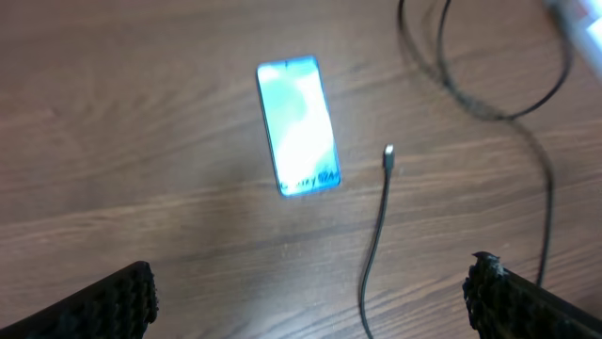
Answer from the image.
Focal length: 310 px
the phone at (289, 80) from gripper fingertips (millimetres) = 304
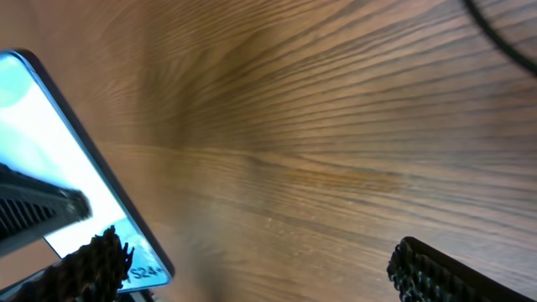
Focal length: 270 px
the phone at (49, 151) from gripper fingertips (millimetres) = 130
